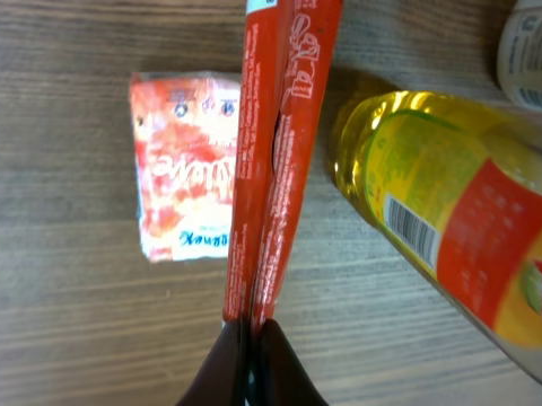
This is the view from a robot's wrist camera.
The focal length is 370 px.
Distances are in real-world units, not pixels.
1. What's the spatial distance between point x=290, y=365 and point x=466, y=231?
Just about 6.8cm.
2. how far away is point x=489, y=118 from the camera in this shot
About 12.2cm.
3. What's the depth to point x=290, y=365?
Looks like 6.8cm.
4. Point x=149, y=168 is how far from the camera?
Estimated at 13.1cm.
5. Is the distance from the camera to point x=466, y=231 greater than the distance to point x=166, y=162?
No
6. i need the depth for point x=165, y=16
13.4cm.
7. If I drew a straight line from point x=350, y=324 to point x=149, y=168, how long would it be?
Straight line: 17.4cm.
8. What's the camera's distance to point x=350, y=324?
Point x=350, y=324 sits about 24.3cm away.
